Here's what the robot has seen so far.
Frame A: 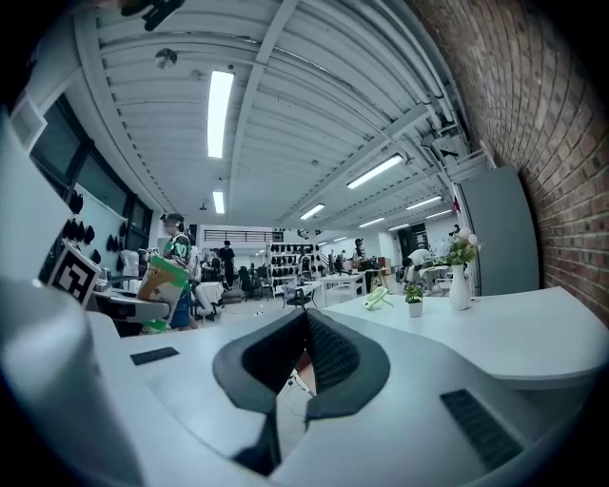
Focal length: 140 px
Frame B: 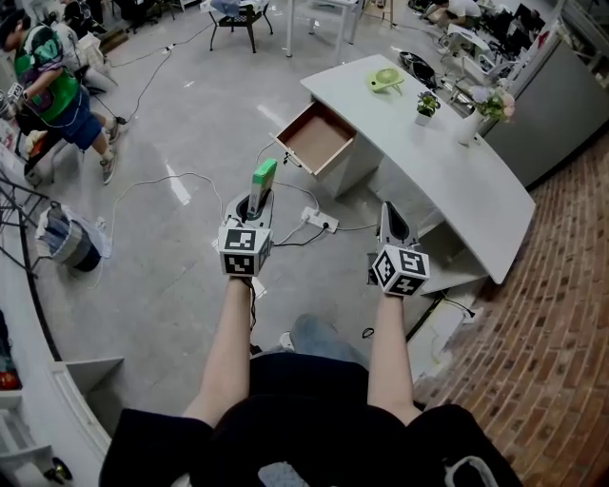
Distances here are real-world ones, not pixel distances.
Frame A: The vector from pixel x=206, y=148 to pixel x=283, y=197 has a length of 2.3 m.
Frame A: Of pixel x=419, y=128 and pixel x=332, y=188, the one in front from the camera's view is pixel x=419, y=128.
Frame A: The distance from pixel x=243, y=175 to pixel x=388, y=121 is 2.8 m.
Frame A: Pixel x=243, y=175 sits 2.7 m from the camera.
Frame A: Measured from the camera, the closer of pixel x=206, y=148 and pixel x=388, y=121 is pixel x=388, y=121.
